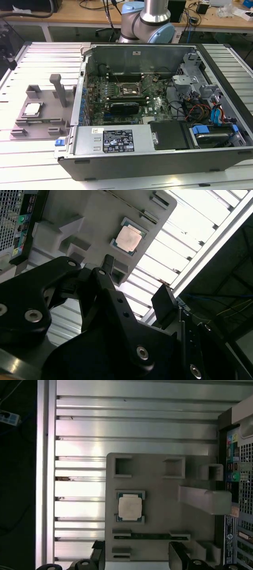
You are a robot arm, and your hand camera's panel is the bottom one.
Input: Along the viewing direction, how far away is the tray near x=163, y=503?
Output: 35.1 cm.
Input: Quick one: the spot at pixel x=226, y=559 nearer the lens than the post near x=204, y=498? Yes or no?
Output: No.
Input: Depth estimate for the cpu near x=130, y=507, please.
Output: 33.4 cm.
